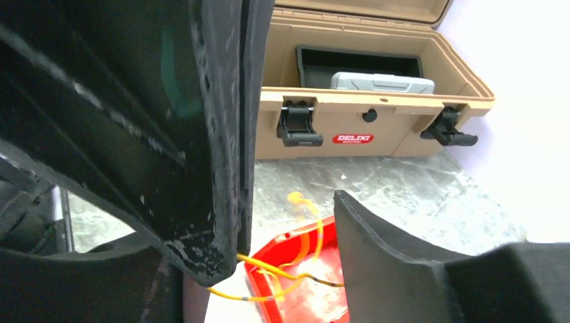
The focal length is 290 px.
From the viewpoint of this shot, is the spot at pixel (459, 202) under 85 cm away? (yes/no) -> Yes
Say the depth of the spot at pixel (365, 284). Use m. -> 0.083 m
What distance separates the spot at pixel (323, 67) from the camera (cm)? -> 59.6 cm
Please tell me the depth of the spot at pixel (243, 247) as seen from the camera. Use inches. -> 3.3 in
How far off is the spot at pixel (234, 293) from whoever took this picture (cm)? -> 39.2 cm
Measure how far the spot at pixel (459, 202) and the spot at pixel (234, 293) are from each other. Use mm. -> 450 mm
